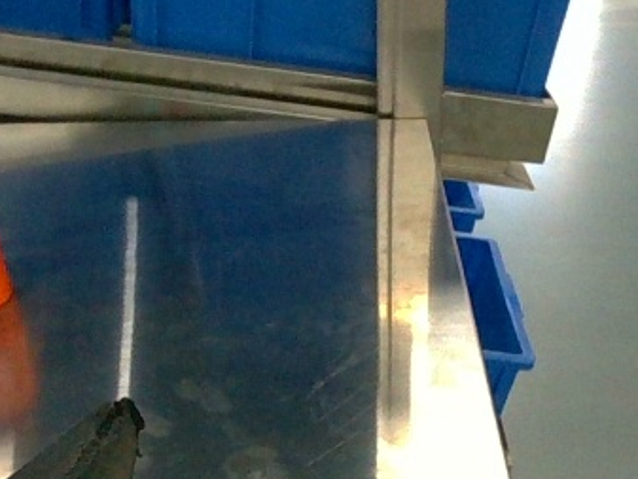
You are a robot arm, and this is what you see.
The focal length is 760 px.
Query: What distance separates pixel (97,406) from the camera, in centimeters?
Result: 41.5 cm
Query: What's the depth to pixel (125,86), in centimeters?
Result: 78.8 cm
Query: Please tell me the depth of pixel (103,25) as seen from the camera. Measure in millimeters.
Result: 875 mm
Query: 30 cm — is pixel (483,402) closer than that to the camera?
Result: no
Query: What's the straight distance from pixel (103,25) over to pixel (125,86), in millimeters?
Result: 130 mm
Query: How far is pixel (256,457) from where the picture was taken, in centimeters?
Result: 37.8 cm
